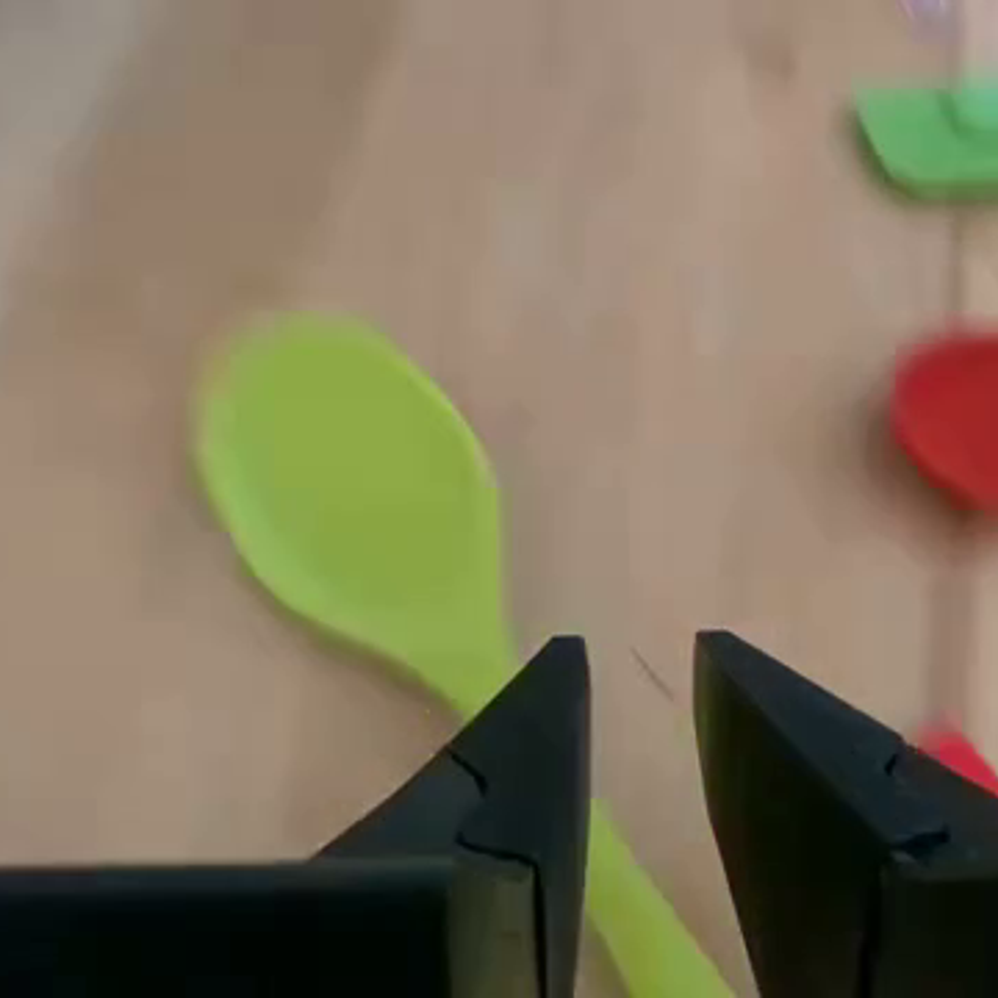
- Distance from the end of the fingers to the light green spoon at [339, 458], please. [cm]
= 7.5
